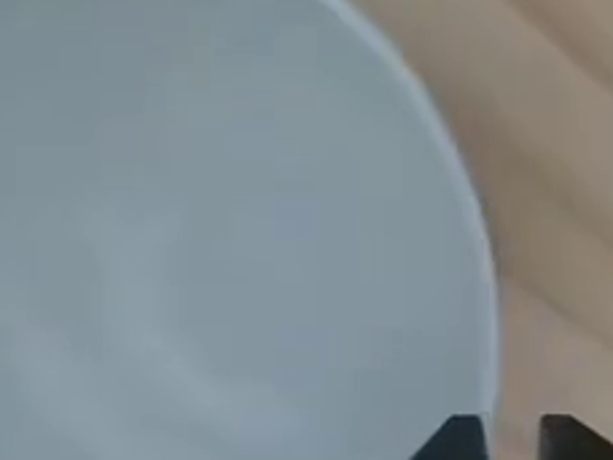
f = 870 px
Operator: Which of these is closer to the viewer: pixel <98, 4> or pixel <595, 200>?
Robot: Pixel <98, 4>
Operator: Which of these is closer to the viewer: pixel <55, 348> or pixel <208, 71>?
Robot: Pixel <208, 71>
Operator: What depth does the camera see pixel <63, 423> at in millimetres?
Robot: 217 millimetres
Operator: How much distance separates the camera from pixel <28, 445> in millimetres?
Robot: 211 millimetres
